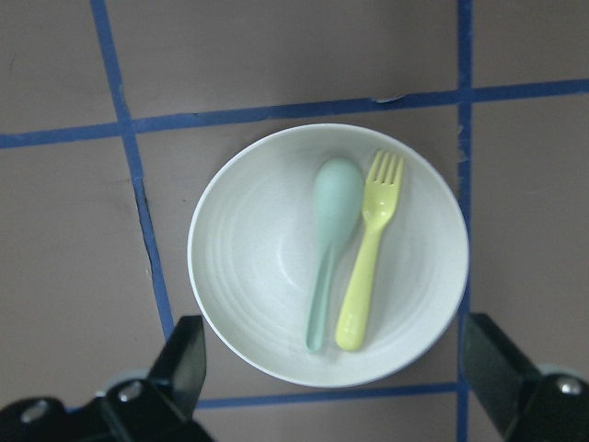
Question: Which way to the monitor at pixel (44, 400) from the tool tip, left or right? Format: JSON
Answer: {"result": null}

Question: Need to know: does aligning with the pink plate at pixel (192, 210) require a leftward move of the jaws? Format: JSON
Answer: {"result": null}

Question: Can you see the plate? Format: JSON
Answer: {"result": true}

